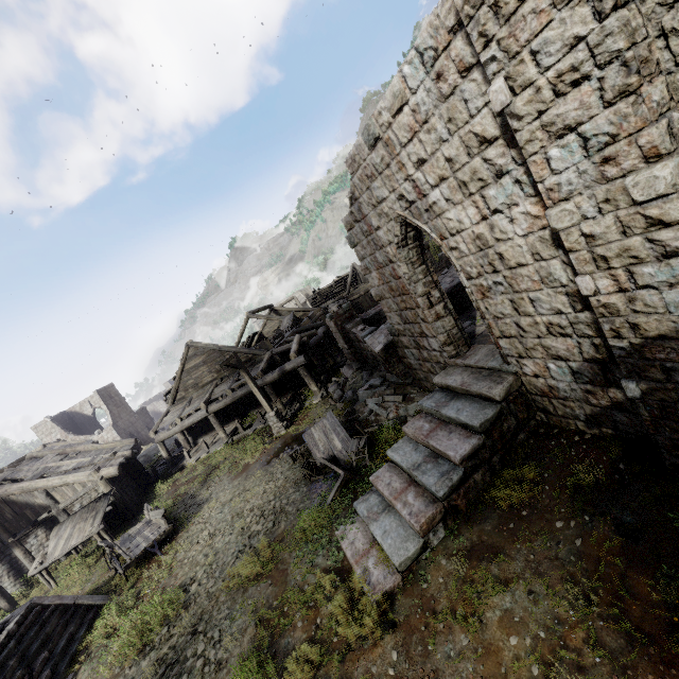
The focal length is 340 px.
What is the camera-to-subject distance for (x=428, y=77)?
17.0ft

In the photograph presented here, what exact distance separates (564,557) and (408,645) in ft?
9.59

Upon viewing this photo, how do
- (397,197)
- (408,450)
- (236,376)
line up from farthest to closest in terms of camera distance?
(236,376) > (408,450) > (397,197)

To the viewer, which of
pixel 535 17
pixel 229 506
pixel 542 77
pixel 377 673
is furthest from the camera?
pixel 229 506

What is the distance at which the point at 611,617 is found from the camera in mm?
4328

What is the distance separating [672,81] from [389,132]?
4321 millimetres

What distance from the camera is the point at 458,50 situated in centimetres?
456

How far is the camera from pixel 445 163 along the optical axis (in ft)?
19.1

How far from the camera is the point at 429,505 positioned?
695 centimetres

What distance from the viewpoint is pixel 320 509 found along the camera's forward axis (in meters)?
9.62

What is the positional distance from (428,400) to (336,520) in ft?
13.1

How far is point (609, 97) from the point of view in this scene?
3.24 m

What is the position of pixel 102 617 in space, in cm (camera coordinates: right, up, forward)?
(-762, -895, 1091)

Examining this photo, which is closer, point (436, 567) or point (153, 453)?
point (436, 567)

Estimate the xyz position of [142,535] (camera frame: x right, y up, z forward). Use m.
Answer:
(-7.84, -7.80, 13.53)

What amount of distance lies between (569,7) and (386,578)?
857 centimetres

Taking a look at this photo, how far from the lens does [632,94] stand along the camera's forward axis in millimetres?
3092

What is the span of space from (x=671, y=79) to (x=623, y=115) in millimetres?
425

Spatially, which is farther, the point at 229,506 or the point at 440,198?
the point at 229,506

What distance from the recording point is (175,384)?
2312cm

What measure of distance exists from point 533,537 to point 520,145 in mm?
5978

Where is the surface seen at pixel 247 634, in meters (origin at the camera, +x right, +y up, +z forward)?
(-1.95, -6.27, 7.21)

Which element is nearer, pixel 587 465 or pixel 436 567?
pixel 587 465
